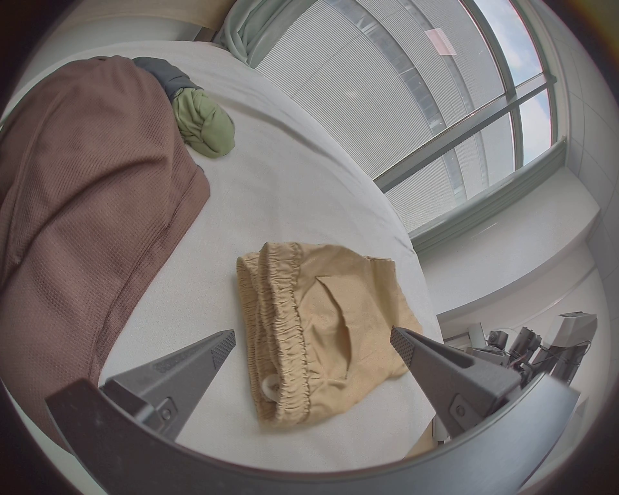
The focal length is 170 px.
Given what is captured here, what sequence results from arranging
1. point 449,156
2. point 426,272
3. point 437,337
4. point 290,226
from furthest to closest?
point 426,272 > point 449,156 > point 437,337 > point 290,226

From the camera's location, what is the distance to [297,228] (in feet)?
0.848

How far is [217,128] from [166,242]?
17.1 cm

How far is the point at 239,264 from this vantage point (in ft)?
0.493

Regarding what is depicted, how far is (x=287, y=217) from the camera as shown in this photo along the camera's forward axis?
253 mm

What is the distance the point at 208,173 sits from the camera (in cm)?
18.4

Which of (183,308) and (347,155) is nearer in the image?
(183,308)

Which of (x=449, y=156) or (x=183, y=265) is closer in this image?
(x=183, y=265)

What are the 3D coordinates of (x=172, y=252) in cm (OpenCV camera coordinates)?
(-12.1, 0.4, 12.2)

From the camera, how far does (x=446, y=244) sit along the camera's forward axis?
163.4 cm

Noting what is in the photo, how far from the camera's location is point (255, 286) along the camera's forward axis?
13.5 cm

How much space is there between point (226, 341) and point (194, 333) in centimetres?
5.8

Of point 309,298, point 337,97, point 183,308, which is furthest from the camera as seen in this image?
point 337,97

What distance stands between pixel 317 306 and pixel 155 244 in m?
0.159

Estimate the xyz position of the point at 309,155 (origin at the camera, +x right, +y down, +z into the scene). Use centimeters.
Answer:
(0.0, -26.3, 44.1)

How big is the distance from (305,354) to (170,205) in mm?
179

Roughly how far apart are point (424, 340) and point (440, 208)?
1.927m

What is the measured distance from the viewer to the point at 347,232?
1.248 ft

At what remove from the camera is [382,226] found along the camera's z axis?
670mm

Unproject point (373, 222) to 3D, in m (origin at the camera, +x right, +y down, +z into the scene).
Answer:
(0.237, -0.094, 0.593)

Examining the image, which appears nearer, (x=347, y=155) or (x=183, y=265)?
(x=183, y=265)

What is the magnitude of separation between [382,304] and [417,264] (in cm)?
91.4

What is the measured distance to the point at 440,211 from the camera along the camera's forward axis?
1.445 meters
